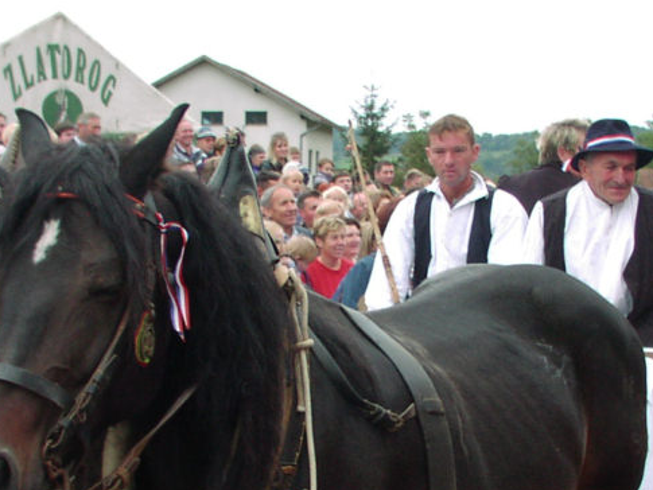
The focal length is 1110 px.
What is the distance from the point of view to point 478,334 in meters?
3.55

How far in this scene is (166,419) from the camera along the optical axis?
93.8 inches

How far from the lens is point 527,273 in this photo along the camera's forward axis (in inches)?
154

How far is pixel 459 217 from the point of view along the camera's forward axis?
5198 mm

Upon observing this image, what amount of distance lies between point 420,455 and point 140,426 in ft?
2.68

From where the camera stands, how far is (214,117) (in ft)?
185

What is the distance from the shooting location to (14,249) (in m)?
2.18

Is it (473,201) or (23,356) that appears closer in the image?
(23,356)

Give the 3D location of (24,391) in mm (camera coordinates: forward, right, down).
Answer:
(2019, -551, 267)

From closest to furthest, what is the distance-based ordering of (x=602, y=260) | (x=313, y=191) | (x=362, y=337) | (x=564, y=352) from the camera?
(x=362, y=337), (x=564, y=352), (x=602, y=260), (x=313, y=191)

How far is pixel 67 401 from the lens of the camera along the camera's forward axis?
2076mm

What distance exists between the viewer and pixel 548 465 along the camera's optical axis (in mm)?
3346

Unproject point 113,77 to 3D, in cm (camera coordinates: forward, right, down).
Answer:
(955, -179, -140)

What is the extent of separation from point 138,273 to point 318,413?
67 centimetres

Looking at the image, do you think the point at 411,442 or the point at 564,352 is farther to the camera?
the point at 564,352

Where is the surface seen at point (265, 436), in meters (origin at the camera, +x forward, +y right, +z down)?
(2.43, -0.13, 0.42)

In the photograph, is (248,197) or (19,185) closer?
(19,185)

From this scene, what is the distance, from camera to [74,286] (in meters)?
2.13

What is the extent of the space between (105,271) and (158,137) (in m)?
0.38

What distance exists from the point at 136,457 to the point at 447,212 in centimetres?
310

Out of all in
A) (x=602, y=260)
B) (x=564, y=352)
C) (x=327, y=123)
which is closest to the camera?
(x=564, y=352)

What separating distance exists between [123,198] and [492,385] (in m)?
1.53

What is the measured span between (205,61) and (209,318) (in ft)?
185
